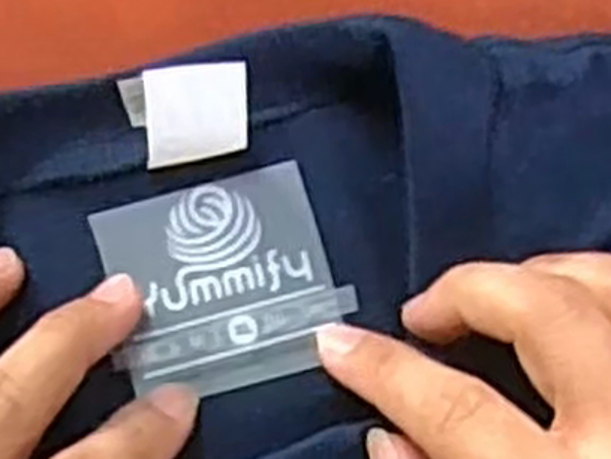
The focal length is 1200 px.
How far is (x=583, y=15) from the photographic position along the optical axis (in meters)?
0.347

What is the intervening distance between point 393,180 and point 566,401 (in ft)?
0.243

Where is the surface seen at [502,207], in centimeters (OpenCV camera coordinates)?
(5.4, -0.6, 33.4)

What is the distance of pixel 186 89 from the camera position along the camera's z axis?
0.971ft

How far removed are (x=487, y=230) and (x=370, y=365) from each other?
0.058 meters

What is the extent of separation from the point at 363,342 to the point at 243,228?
4.4 centimetres

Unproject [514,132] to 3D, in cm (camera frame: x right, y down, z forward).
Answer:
(5.6, -2.6, 33.2)

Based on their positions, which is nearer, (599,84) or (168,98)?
(168,98)

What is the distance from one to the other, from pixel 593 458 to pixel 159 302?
115 mm

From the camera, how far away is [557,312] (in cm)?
28.5

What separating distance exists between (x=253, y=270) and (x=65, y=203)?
5.3cm

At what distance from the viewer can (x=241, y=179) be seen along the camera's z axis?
1.040 feet

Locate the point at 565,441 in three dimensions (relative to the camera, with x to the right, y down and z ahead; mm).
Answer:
(61, 50, 286)

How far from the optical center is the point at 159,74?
0.295 m

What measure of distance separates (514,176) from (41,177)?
0.421 ft

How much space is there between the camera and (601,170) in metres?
0.334

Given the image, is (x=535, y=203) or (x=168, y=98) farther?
(x=535, y=203)

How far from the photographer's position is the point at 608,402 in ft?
0.925

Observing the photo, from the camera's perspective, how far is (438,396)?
0.287 meters

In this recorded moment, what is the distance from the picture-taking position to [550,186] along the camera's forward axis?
0.334m

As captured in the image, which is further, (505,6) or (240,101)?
(505,6)
